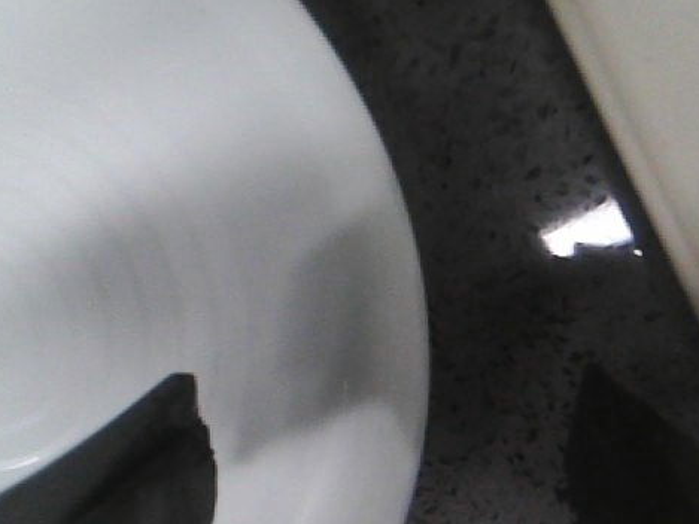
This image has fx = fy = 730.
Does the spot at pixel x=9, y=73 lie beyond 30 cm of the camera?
no
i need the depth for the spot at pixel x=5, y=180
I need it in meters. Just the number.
0.14
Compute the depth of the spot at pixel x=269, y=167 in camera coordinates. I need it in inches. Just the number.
5
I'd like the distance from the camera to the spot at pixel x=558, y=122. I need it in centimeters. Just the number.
12
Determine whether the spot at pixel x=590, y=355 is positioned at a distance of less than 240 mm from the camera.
yes
